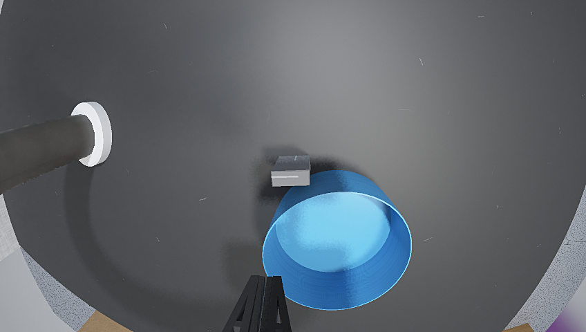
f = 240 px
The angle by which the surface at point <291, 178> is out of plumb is 90 degrees.
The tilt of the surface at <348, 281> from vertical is 3 degrees.
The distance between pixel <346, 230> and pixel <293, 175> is 11 cm.
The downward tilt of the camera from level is 73 degrees.
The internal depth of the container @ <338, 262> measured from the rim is 6 cm.
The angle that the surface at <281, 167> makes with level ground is 89 degrees.
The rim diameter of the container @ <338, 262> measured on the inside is 13 cm.
